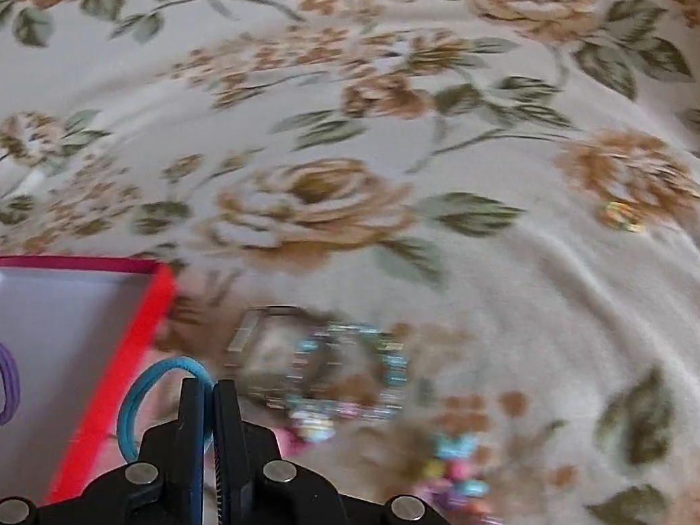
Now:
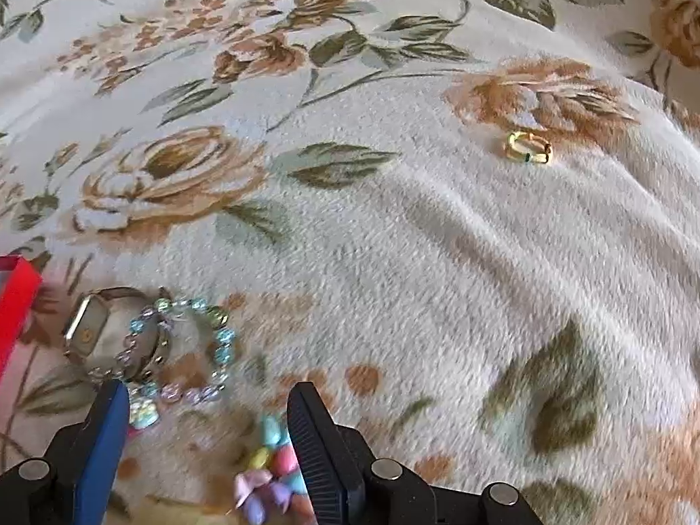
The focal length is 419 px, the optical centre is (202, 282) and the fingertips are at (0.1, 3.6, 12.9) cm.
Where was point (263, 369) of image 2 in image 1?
[428, 391]
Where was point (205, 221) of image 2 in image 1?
[362, 252]
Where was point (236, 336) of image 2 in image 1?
[407, 362]
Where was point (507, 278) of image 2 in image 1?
[612, 327]
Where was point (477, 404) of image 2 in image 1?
[592, 426]
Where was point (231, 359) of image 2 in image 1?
[401, 381]
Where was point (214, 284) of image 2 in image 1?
[379, 312]
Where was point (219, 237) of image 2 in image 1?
[378, 268]
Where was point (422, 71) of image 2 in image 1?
[533, 134]
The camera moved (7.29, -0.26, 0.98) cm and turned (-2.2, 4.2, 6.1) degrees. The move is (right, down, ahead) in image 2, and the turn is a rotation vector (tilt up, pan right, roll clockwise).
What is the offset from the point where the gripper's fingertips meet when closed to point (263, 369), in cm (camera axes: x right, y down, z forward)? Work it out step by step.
In image 1: (428, 391)
Lens distortion: too large to triangulate
Estimated depth ≈ 16.9 cm
Right of the camera = (x − centre x) × depth / focal length = (263 − 202) × 16.9 / 419 = 2.5 cm
Down from the camera = (y − centre y) × depth / focal length = (369 − 282) × 16.9 / 419 = 3.5 cm
Offset = (right, down, depth) − fingertips = (2.5, 3.5, 16.9) − (0.1, 3.6, 12.9) = (2.4, -0.1, 4.0) cm
Between the fingers? no
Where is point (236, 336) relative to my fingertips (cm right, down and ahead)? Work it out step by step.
In image 1: (407, 362)
Lens distortion: too large to triangulate
Estimated depth ≈ 18.3 cm
Right of the camera = (x − centre x) × depth / focal length = (236 − 202) × 18.3 / 419 = 1.5 cm
Down from the camera = (y − centre y) × depth / focal length = (336 − 282) × 18.3 / 419 = 2.4 cm
Offset = (right, down, depth) − fingertips = (1.5, 2.4, 18.3) − (0.1, 3.6, 12.9) = (1.4, -1.2, 5.4) cm
Between the fingers? no
